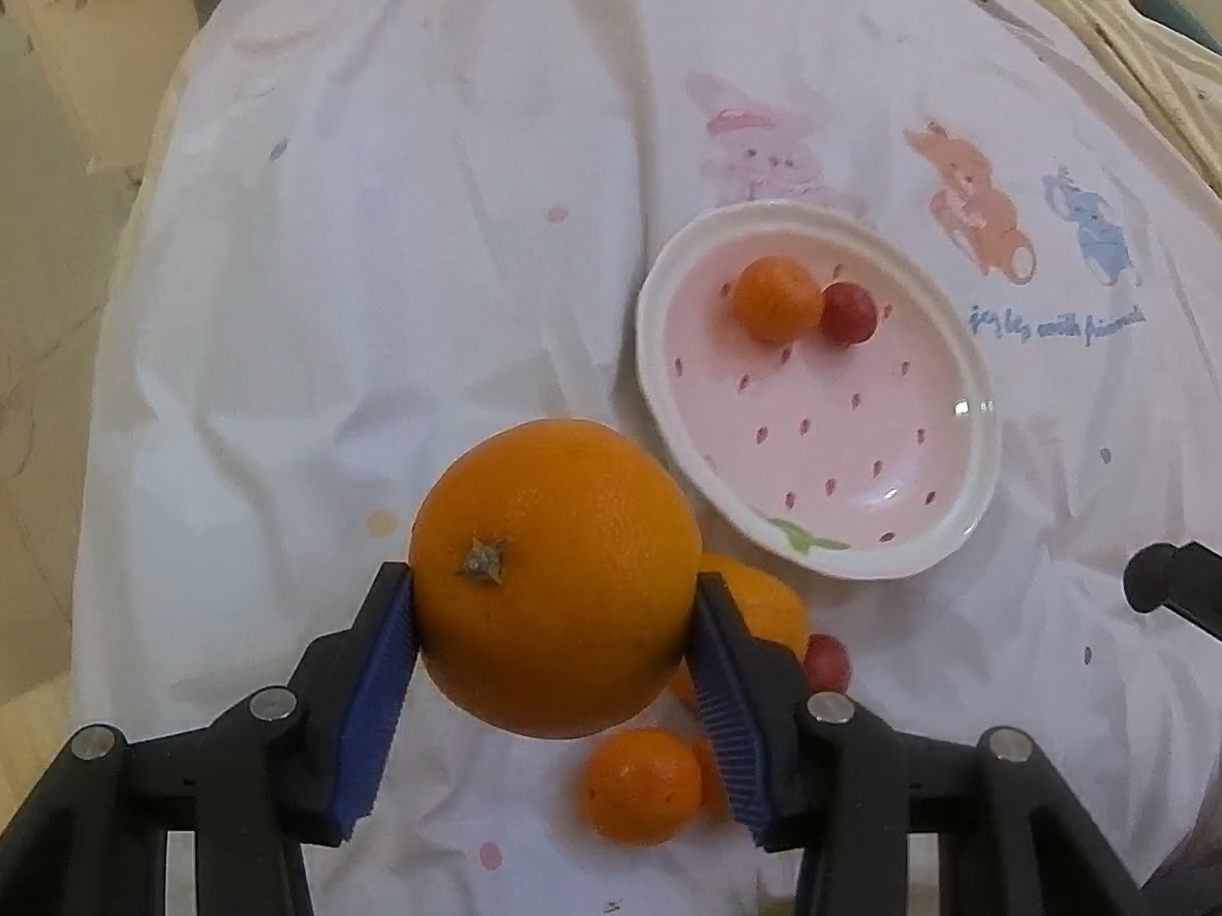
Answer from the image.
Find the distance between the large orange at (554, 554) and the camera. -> 0.100 m
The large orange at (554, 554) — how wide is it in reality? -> 0.051 m
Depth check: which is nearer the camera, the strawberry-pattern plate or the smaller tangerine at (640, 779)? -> the smaller tangerine
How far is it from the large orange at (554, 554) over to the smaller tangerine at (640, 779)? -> 0.128 m
